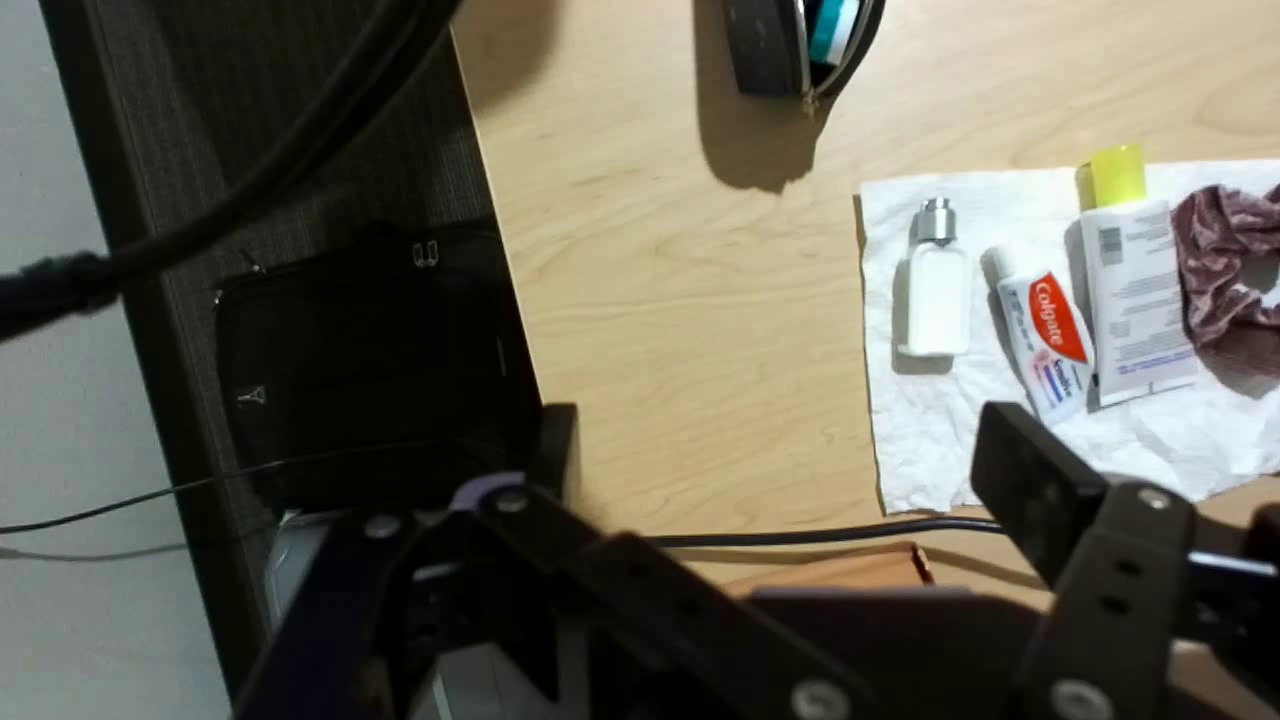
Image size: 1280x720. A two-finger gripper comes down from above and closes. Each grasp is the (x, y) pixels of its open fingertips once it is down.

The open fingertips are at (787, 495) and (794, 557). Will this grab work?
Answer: Yes

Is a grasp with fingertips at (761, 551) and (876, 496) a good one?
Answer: No

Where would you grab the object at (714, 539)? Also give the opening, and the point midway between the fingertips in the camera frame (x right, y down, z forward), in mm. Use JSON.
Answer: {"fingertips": [[804, 496], [816, 550]], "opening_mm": 29, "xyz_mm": [85, 83, 377]}

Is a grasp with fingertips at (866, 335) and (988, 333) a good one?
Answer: Yes

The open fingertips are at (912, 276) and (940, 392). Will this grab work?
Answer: No

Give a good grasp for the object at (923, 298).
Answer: [[876, 277], [980, 278]]

